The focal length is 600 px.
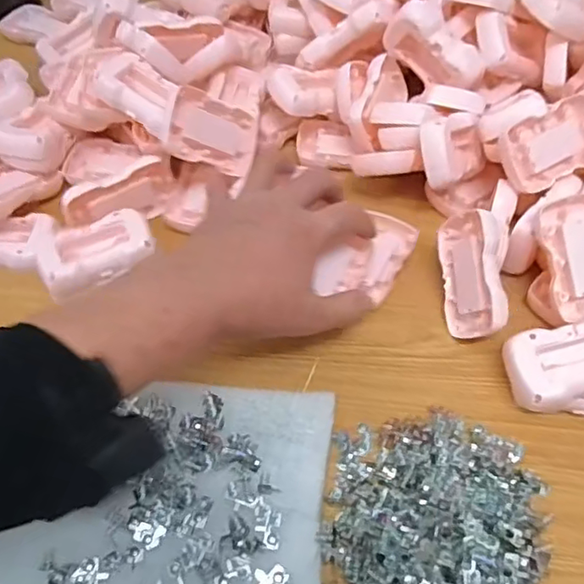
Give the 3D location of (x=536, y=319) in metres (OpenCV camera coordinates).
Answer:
(0.187, 0.021, 0.452)

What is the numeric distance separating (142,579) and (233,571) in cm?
5.1

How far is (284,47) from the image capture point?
0.607 meters

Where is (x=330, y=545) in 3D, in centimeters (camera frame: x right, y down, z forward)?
(2.3, 14.9, 34.5)

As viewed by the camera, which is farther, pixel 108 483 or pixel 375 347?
pixel 375 347

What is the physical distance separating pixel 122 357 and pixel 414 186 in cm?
33.2

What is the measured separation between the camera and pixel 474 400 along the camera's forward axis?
410mm

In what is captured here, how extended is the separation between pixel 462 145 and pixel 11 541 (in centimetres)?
43.9

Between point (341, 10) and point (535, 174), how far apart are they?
230 millimetres

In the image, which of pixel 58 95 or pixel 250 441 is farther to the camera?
pixel 58 95

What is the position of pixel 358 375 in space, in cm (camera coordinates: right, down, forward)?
(4.7, 5.9, 42.1)

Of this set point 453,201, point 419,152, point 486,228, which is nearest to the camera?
point 486,228

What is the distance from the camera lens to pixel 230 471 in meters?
0.366

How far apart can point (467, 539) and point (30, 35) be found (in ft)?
2.227

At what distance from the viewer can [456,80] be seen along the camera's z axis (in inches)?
20.34

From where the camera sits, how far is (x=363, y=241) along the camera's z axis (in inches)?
17.93

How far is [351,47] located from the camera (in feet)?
1.798

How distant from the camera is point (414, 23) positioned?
49.8 cm

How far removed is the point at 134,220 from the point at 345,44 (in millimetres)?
252

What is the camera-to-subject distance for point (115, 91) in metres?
0.483

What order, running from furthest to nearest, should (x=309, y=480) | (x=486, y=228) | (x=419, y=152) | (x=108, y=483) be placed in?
(x=419, y=152) → (x=486, y=228) → (x=309, y=480) → (x=108, y=483)

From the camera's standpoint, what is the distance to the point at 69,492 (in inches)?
11.88

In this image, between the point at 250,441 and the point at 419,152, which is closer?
the point at 250,441
